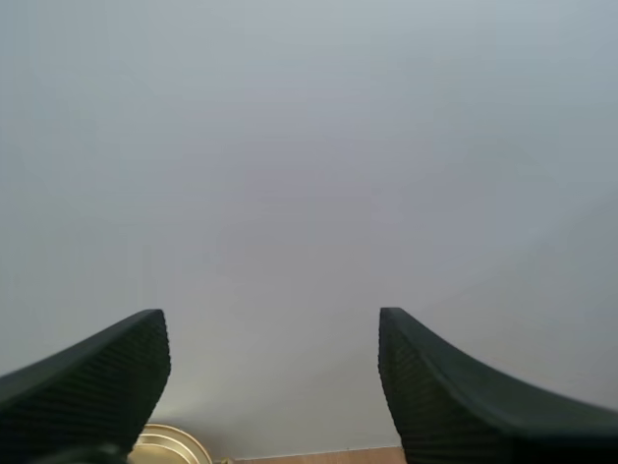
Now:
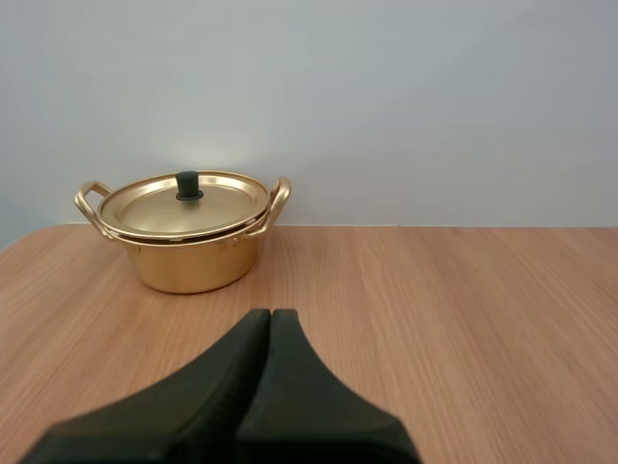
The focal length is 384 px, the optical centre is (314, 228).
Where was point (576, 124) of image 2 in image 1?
[513, 362]
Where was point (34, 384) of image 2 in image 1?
out of view
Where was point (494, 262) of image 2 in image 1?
out of view
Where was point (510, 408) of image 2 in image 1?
out of view
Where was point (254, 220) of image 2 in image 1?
out of view
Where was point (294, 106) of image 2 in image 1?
[245, 367]
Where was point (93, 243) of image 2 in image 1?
out of view
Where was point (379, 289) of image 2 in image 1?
out of view
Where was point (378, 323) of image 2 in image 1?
out of view
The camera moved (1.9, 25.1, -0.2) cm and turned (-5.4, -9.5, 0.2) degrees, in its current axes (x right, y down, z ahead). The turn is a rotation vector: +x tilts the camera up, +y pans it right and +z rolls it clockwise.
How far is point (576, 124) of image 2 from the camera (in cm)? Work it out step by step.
In image 1: (513, 362)
Lens distortion: small
With the camera's turn undone = (513, 362) rotated by (5.4, 9.5, -0.2) degrees = (595, 334)
Parallax in y = 334 − 124 = 210 px
Pixels from centre = 334 − 228 = 106 px
Depth = (focal length × move down − pixels from centre × move ahead) ÷ parallax = (384 × 25.1 − 106 × (-0.2)) ÷ 210 = (9638.4 − (-21.2)) ÷ 210 = 9659.6 ÷ 210 = 46.0 cm
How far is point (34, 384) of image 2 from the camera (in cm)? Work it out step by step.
In image 1: out of view, so can't triangulate
Depth ≈ 27.7 cm
